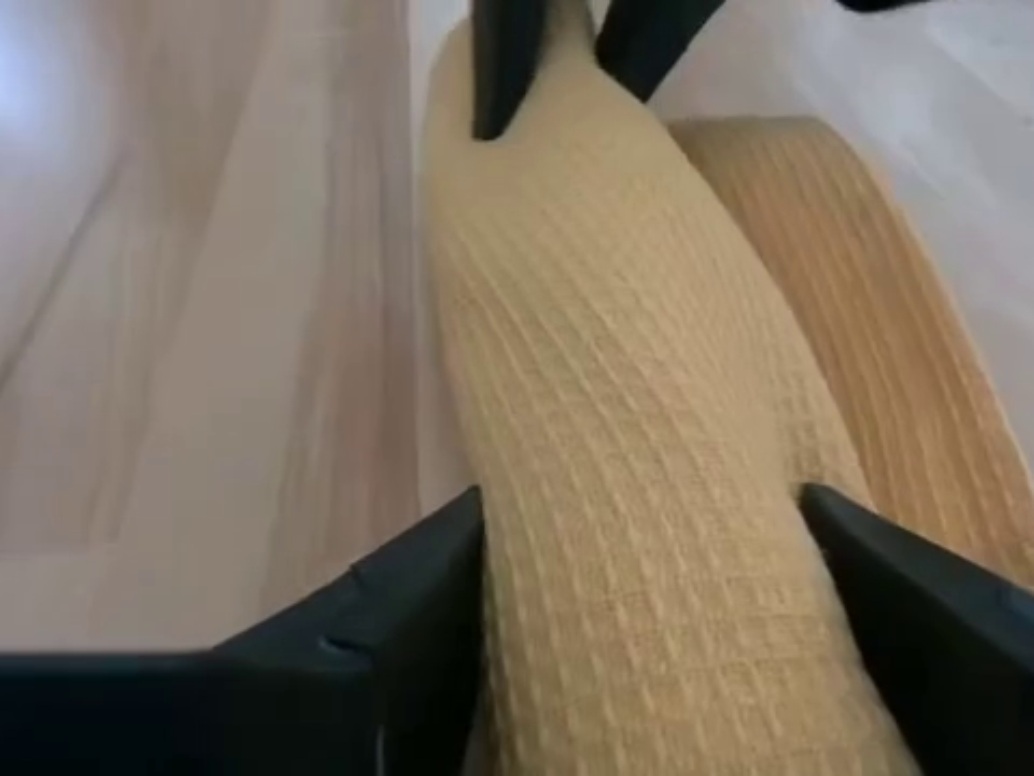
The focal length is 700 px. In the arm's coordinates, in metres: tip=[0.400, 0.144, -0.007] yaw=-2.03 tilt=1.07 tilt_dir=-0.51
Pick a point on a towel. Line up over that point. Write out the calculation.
Towel: pixel (630, 389)
Going straight down, the gripper lands at: (656, 512)
Error right in the image ≈ -0.007 m
Error up in the image ≈ 0.005 m
Image right, in the arm's axes = (cos(yaw), sin(yaw)) = (cos(-2.03), sin(-2.03)) = (-0.443, -0.896)
Image up, in the arm's axes = (-sin(yaw), cos(yaw)) = (0.896, -0.443)
Move = error right * image right + error up * image up = -0.007 * (-0.443, -0.896) + 0.005 * (0.896, -0.443) = (0.008, 0.004) m
Target = tip + move = (0.400, 0.144) + (0.008, 0.004) = (0.408, 0.148) m
Length of the move = sqrt(0.008^2 + 0.004^2) = 0.009 m
Lined up already (within 0.02 m)? 0.009 < 0.02, so yes
